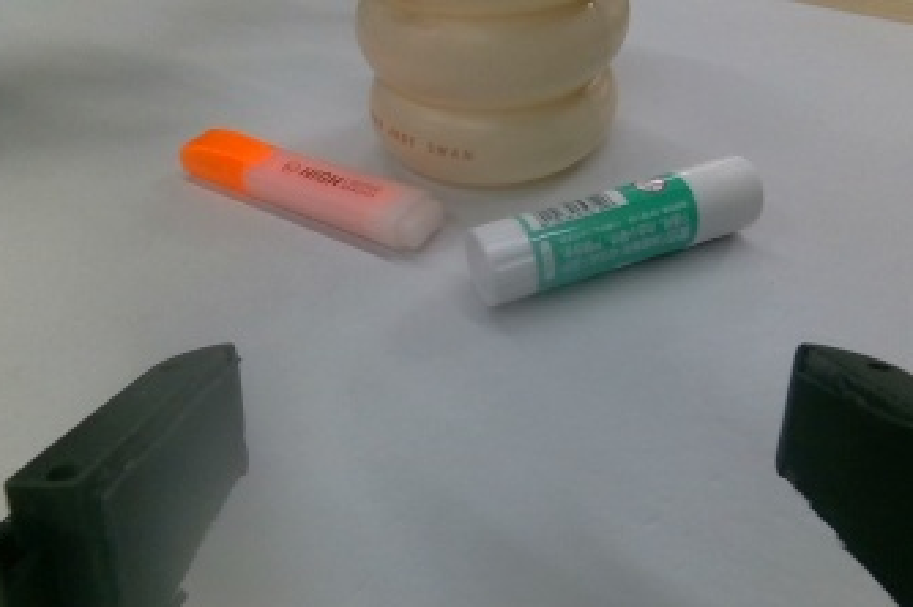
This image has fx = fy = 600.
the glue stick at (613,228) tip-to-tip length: 9.8 cm.
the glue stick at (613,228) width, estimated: 2.4 cm.
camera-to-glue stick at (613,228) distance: 18.0 cm.
